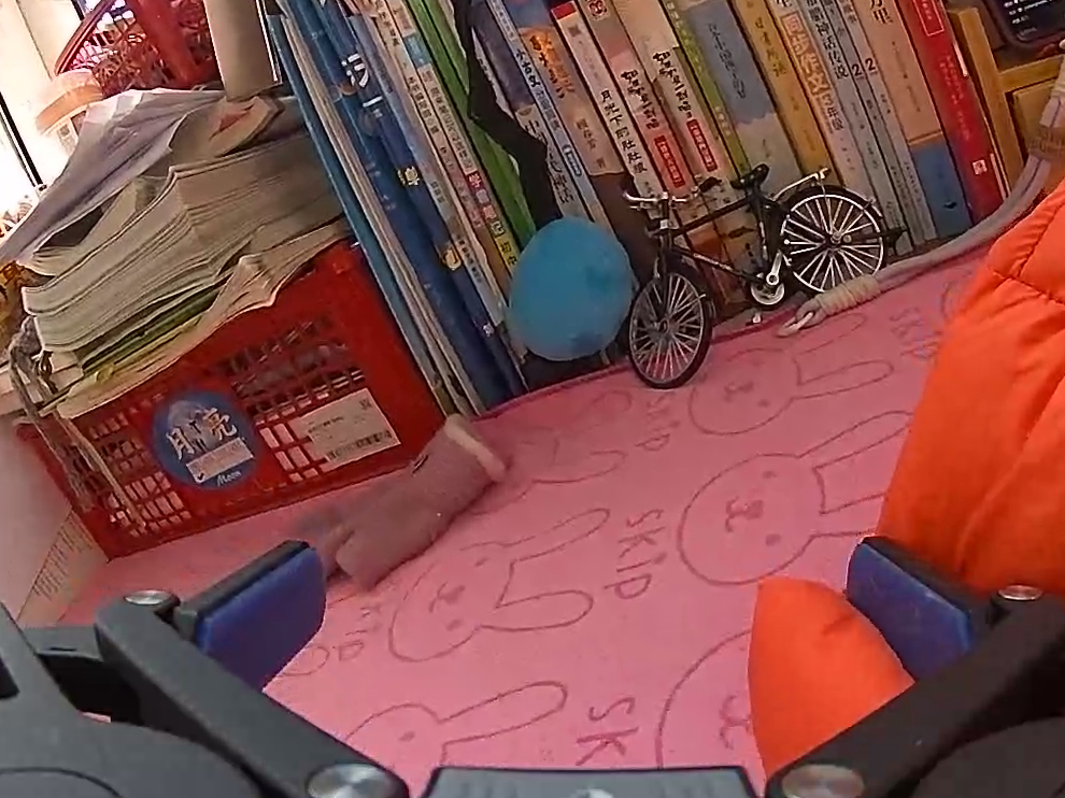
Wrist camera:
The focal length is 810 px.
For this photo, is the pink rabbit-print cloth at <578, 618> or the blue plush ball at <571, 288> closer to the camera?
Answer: pink rabbit-print cloth
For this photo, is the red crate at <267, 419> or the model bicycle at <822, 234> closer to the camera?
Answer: model bicycle
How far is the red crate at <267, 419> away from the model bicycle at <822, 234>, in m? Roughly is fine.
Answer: 0.36
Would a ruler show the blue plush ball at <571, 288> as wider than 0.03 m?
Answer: Yes
